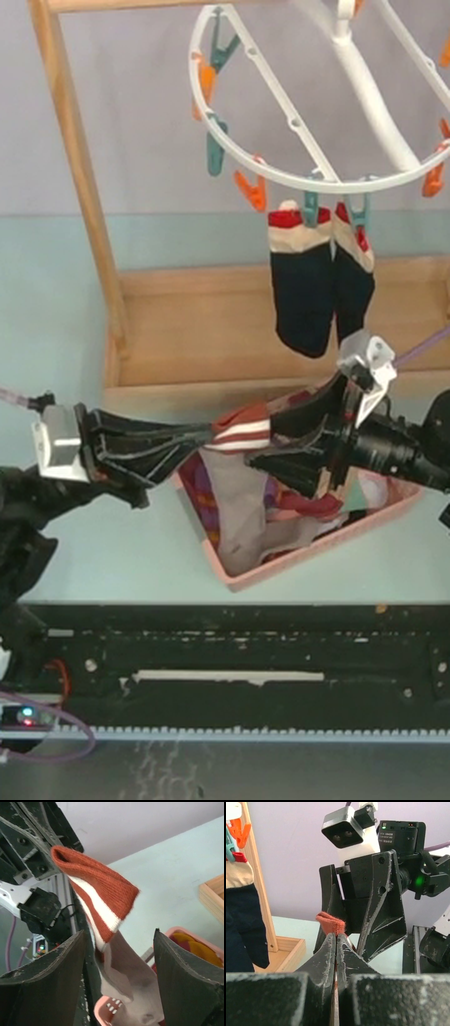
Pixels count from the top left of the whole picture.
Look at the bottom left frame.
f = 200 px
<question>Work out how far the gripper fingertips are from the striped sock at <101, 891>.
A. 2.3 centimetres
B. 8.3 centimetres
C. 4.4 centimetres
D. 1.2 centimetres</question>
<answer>C. 4.4 centimetres</answer>
